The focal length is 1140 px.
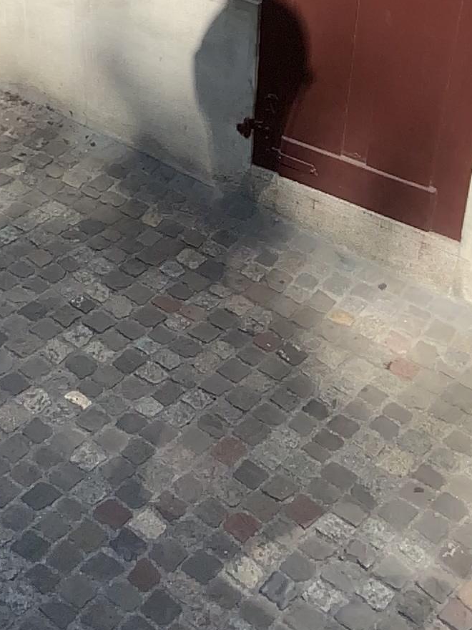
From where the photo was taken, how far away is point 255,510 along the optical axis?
11.6ft

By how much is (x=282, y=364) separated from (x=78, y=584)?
3.79 ft

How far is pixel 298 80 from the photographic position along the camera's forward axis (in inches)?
167

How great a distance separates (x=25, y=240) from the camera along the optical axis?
4.43 meters

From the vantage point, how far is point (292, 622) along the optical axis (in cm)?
325

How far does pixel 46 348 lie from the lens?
13.1ft

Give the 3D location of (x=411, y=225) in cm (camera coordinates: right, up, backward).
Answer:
(64, 33, -427)

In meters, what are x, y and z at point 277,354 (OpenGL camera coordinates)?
(0.14, -0.13, -4.09)

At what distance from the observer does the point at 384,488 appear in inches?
144

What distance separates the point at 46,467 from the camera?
3.58m

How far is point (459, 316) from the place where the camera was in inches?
167

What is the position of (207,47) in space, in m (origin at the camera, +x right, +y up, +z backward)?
(-0.11, 1.04, -4.39)

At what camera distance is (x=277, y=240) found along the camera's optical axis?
15.0 ft
